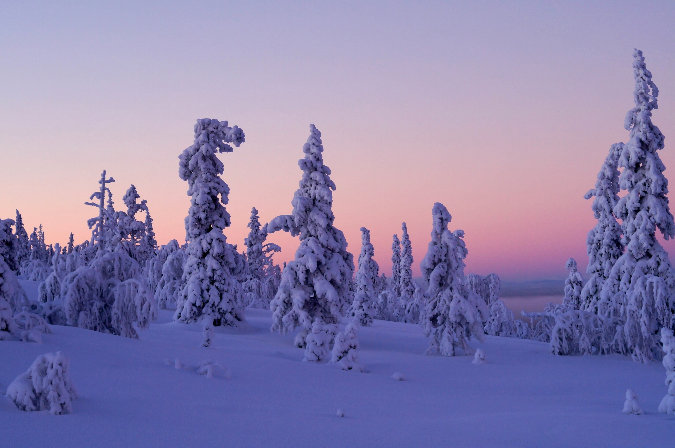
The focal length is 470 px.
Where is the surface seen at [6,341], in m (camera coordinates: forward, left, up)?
(8.88, 6.29, -2.23)

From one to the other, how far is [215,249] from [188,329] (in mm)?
4324

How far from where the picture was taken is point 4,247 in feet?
60.6

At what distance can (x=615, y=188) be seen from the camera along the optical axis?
82.8 feet

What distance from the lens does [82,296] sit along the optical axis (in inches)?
547

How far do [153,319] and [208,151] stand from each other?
1398 cm

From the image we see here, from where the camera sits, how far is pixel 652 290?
20031 mm

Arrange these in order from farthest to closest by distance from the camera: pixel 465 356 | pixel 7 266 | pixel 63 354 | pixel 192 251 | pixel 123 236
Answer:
pixel 123 236 > pixel 192 251 > pixel 465 356 > pixel 7 266 > pixel 63 354

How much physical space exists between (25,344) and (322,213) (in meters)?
15.2

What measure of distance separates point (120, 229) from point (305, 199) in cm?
2281

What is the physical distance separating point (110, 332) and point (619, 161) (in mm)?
22323

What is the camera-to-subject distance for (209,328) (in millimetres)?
15375

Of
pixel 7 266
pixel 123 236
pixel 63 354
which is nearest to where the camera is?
pixel 63 354

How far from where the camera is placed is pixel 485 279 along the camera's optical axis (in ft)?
140

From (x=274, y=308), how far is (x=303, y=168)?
707 centimetres

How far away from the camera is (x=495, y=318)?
46.9m

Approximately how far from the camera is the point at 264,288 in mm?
47469

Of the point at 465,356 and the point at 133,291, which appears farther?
the point at 465,356

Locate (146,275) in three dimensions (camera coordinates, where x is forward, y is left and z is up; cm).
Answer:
(4678, 1908, -515)

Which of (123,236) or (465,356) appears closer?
(465,356)

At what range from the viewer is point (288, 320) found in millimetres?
22422

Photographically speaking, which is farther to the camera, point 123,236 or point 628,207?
point 123,236

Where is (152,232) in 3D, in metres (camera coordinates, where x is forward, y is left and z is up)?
(58.72, 23.22, -1.07)
